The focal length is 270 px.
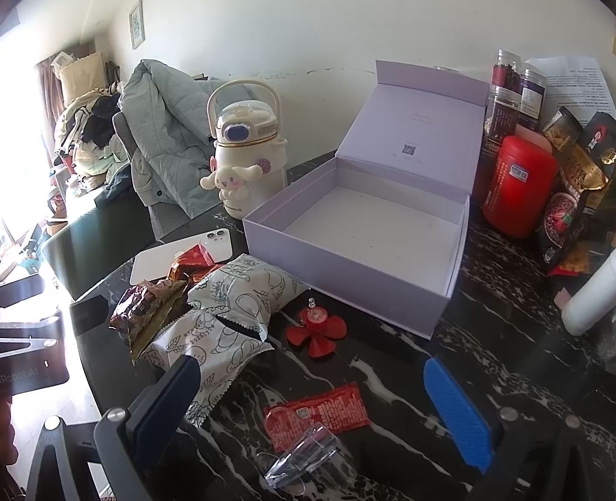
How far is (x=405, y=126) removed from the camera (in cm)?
40.7

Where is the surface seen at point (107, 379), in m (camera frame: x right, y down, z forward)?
(-0.212, 0.127, 0.198)

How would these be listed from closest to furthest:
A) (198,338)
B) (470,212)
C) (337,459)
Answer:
(337,459)
(198,338)
(470,212)

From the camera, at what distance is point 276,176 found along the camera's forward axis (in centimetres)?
34.8

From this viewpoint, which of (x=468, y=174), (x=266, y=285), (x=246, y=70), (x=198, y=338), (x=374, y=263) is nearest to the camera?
(x=198, y=338)

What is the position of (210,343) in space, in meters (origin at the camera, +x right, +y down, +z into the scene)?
(-0.077, 0.072, 0.192)

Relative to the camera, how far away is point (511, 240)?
349 mm

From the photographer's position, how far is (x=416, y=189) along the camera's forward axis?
38.3 cm

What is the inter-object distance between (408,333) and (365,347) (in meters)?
0.047

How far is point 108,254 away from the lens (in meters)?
0.875

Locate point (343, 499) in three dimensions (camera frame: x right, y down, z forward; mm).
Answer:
(25, 175, 128)

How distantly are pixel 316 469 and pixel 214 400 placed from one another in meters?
0.094

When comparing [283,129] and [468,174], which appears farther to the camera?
[283,129]

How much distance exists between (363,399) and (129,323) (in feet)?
0.705

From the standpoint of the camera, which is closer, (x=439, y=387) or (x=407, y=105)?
(x=439, y=387)

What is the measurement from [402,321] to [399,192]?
233 millimetres

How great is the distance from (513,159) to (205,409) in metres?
0.481

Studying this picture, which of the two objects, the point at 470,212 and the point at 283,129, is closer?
the point at 470,212

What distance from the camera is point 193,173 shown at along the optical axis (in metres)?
0.761

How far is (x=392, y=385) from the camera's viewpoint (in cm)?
19.9

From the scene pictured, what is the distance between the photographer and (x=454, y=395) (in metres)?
0.069

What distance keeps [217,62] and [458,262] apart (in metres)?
1.223

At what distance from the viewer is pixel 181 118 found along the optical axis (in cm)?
73.3
